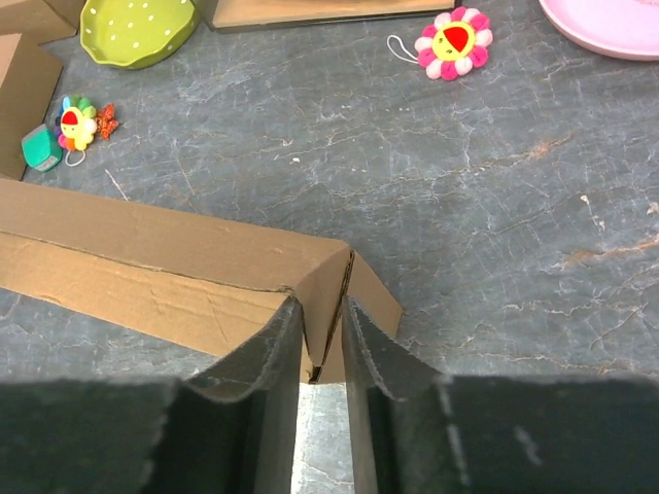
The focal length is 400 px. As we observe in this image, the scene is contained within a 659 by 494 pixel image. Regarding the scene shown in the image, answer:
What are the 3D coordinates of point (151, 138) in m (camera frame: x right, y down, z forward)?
(-0.214, -0.133, 0.486)

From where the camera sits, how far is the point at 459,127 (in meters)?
0.377

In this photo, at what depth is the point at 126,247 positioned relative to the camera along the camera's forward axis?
19.0 centimetres

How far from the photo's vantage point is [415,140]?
1.267ft

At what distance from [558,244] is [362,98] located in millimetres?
233

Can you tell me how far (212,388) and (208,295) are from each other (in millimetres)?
107

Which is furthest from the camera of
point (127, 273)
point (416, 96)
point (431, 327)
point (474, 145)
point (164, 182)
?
point (164, 182)

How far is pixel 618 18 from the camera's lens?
0.355 metres

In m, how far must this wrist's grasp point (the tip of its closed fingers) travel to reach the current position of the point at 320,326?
0.021

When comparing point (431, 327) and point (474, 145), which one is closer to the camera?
point (431, 327)

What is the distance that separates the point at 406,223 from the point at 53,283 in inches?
10.66

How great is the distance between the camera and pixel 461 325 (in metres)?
0.331

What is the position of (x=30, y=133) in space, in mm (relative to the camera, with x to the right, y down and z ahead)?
(-387, -149, 517)

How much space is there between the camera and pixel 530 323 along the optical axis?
31.7 cm

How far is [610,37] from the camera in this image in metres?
0.346

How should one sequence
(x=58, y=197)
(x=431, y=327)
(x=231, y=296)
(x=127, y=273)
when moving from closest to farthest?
(x=231, y=296)
(x=127, y=273)
(x=58, y=197)
(x=431, y=327)

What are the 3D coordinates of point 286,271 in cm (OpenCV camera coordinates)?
(-1.6, 0.9, 16.0)

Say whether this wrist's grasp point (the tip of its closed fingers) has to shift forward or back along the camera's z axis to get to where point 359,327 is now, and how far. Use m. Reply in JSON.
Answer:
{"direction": "back", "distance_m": 0.041}

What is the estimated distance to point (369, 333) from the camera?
10.4 centimetres

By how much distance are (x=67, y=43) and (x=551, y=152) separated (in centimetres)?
65.9

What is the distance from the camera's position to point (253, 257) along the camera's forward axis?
0.569ft

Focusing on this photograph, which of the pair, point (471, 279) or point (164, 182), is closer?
point (471, 279)

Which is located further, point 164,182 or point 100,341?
point 164,182

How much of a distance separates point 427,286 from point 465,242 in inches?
1.99

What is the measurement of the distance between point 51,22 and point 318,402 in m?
0.631

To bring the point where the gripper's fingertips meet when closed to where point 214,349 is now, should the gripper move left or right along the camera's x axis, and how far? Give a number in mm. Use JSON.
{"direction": "left", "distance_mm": 50}

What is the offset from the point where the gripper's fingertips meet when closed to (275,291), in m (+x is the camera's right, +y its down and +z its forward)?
(-0.018, -0.004, 0.003)
